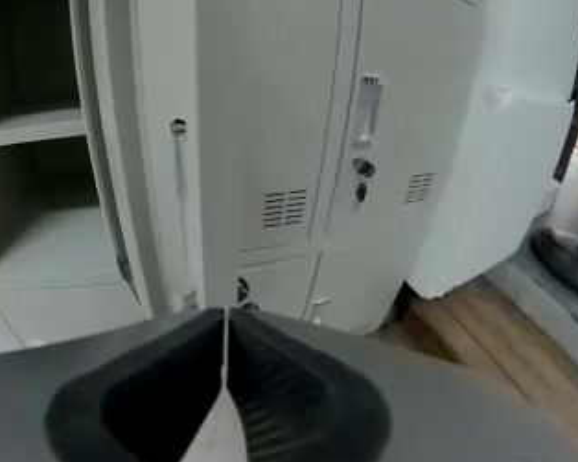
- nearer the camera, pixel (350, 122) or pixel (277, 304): pixel (350, 122)
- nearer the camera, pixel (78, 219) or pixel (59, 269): pixel (59, 269)
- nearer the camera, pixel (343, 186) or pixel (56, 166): pixel (343, 186)
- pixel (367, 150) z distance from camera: 42.4 centimeters
